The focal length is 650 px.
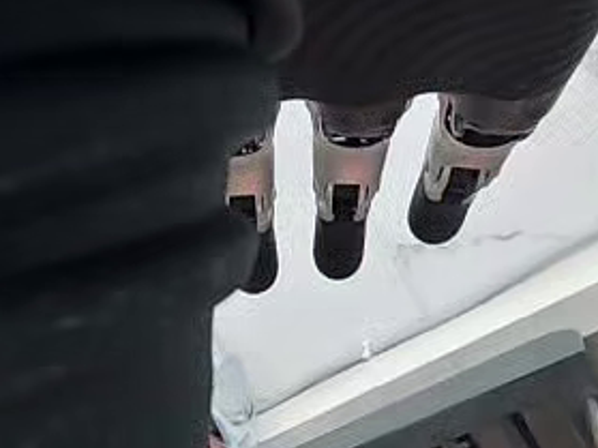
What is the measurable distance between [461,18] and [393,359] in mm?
413

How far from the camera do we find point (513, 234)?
1.532 ft

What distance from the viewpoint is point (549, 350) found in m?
0.318

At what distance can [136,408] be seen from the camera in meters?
0.055

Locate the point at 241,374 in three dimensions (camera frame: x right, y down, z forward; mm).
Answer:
(-49, 128, 542)

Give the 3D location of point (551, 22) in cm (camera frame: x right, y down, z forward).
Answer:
(3.0, -2.3, 8.7)

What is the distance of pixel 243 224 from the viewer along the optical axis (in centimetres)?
6.6

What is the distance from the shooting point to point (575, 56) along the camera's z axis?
9.9cm

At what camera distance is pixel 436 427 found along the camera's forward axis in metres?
0.331

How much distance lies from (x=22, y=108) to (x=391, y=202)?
447 millimetres

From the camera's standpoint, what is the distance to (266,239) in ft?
0.590

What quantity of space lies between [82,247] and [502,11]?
0.057 meters

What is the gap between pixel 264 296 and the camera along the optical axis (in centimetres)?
52.2

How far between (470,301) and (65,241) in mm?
461

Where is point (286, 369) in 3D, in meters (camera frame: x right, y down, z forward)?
(-0.010, 0.121, 0.530)

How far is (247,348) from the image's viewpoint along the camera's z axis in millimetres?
536
